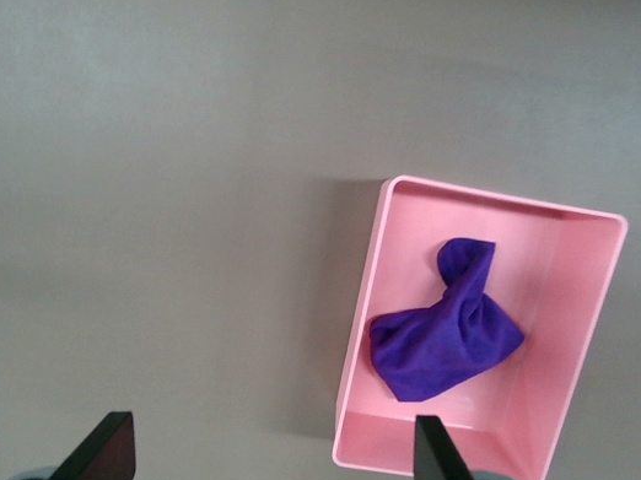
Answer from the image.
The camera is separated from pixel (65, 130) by 53.3 cm.
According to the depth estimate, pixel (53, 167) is 54.1 cm from the camera.
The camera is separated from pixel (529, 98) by 54.2 cm.
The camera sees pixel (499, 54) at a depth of 53.2 cm.
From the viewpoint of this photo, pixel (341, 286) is 57.9 cm away.
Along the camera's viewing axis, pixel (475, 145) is 55.0 cm out.
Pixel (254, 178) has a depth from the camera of 54.9 cm.
